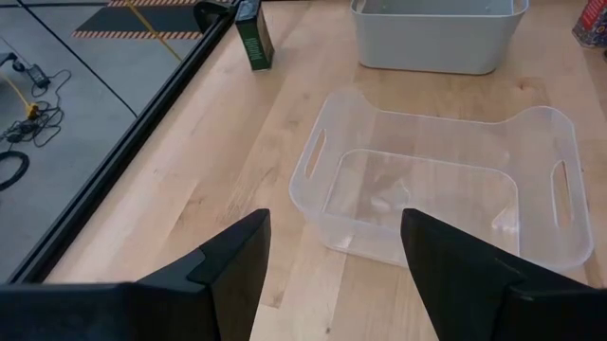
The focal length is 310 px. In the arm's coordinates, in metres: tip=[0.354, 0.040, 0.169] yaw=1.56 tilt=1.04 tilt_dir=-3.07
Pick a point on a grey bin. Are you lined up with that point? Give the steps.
Grey bin: at (437, 36)
Where the gripper would land if lowered vertically: (350, 335)
Offset right in the image: about 0.132 m
Offset up in the image: about 0.298 m
Image right, in the arm's axes = (cos(yaw), sin(yaw)) = (cos(1.56), sin(1.56)) = (0.011, 1.000)
Image up, in the arm's axes = (-sin(yaw), cos(yaw)) = (-1.000, 0.011)
Move = offset right * image right + offset up * image up = 0.132 * (0.011, 1.000) + 0.298 * (-1.000, 0.011) = (-0.297, 0.135) m
Goal = tip + move = (0.354, 0.040) + (-0.297, 0.135) = (0.057, 0.175) m
Length of the move = sqrt((-0.297)^2 + 0.135^2) = 0.326 m
Lined up (within 0.02 m)? 0.326 >= 0.02, so no
